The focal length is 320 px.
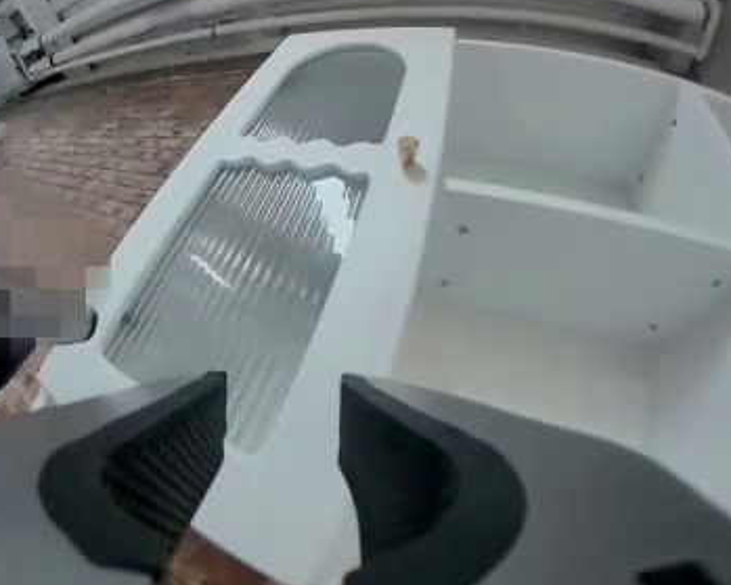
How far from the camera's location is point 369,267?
0.804ft

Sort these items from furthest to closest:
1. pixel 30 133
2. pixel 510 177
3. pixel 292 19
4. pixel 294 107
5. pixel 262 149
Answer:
pixel 30 133, pixel 292 19, pixel 510 177, pixel 294 107, pixel 262 149

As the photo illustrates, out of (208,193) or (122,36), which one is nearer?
(208,193)

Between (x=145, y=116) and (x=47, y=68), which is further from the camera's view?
(x=47, y=68)

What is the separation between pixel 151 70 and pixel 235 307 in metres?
1.82

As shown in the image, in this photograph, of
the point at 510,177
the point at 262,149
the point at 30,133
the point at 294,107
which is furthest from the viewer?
the point at 30,133

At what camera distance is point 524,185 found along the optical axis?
0.58m

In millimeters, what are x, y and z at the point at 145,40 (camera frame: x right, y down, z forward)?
(-1065, -1252, 1004)

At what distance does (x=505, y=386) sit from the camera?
0.44m

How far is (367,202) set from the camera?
27.2 cm

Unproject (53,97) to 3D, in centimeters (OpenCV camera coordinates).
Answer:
(-226.1, -136.2, 129.6)

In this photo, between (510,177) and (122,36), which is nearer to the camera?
(510,177)

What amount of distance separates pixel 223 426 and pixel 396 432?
0.06 m

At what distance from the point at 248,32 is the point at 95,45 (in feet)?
3.51

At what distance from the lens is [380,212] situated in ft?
0.87

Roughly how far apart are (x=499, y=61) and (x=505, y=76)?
27 millimetres

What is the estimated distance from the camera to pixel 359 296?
236mm

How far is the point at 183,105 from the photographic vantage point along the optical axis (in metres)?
0.94

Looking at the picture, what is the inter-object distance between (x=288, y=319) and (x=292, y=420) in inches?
2.87

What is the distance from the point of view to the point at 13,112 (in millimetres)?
1392

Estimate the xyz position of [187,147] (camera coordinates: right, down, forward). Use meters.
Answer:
(-0.555, -0.449, 0.818)

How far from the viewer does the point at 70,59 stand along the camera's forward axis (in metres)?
1.08

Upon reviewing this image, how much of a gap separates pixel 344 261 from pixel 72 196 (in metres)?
1.18
